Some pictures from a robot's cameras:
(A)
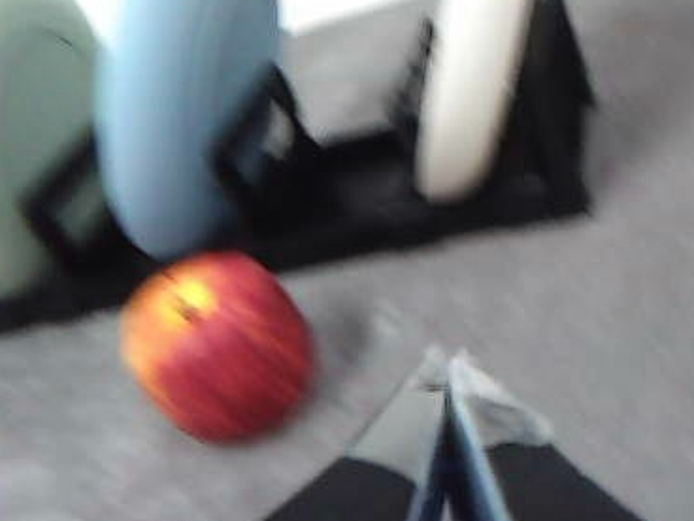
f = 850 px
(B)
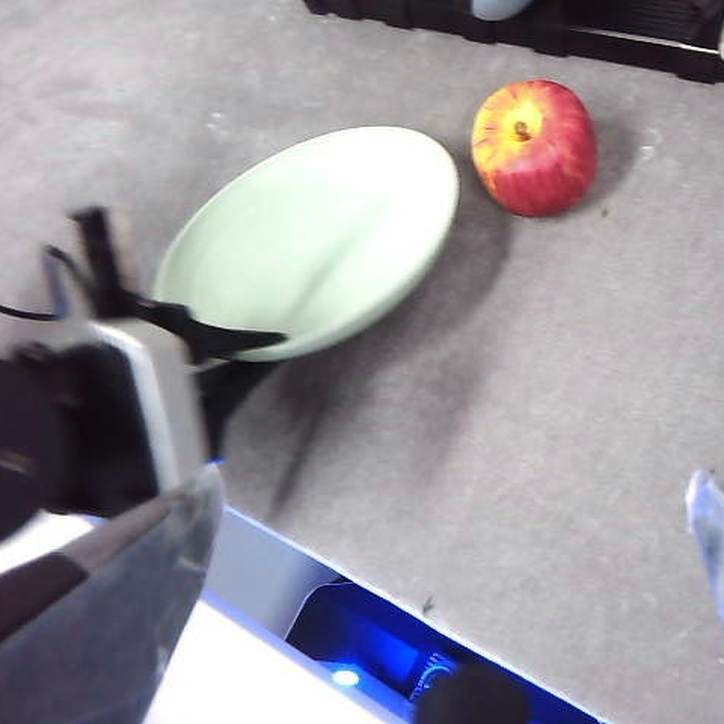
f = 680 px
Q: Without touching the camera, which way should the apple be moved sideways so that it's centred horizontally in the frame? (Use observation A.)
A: right
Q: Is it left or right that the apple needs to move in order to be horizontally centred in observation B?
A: left
